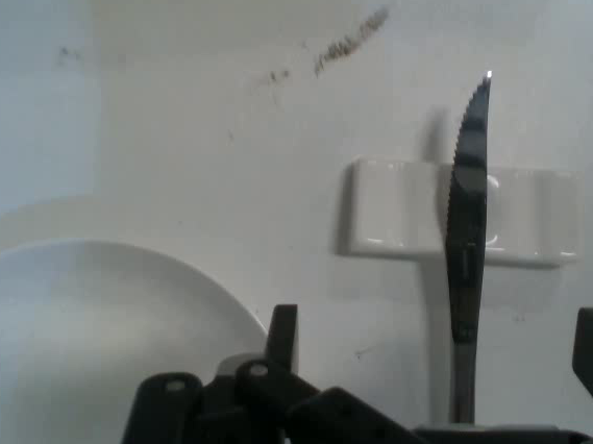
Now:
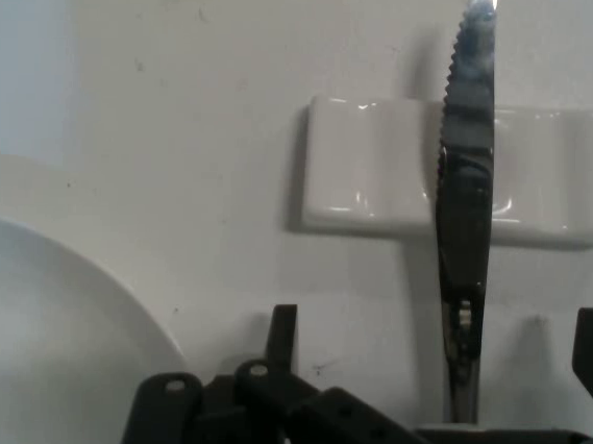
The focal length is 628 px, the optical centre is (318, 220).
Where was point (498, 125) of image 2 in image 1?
[490, 180]
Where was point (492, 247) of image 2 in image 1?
[485, 267]
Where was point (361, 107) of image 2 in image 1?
[391, 167]
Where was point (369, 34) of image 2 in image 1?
[396, 113]
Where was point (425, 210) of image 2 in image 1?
[438, 241]
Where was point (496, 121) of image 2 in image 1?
[488, 177]
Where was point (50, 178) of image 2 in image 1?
[168, 217]
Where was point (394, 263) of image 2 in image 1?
[414, 278]
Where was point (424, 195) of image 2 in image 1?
[437, 231]
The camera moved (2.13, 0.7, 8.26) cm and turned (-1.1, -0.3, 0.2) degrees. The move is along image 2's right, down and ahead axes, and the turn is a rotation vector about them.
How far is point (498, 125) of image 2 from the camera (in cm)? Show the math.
In image 1: (490, 180)
Lens distortion: small
With the camera's turn undone = (490, 180) rotated by (1.1, 0.3, -0.2) degrees = (494, 167)
Disparity in y = 167 − 125 = 42 px
Pixels from centre = 167 − 220 = -53 px
Depth = (focal length × move down − pixels from centre × move ahead) ÷ disparity = (628 × 0.7 − (-53) × 8.26) ÷ 42 = (439.6 − (-437.78)) ÷ 42 = 877.38 ÷ 42 = 20.9 cm
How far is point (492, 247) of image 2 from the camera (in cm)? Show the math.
In image 1: (485, 267)
Lens distortion: small
With the camera's turn undone = (485, 267) rotated by (1.1, 0.3, -0.2) degrees = (488, 254)
Disparity in y = 254 − 247 = 7 px, too small to triangulate
Depth by eye ≈ 21.6 cm
